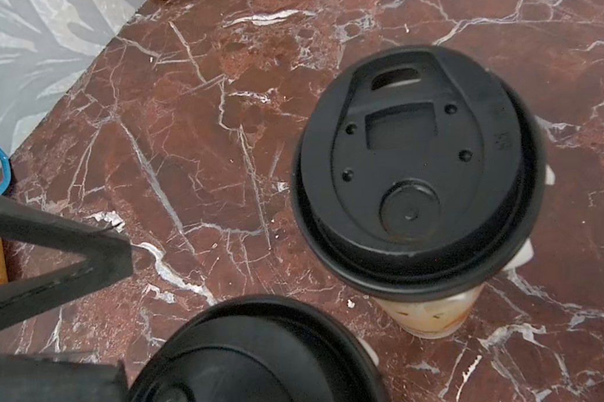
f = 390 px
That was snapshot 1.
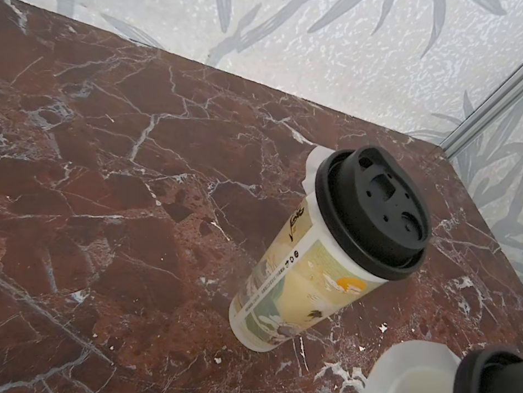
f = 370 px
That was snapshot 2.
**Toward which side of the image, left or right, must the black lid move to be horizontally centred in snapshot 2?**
left

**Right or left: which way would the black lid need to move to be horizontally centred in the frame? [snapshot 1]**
left

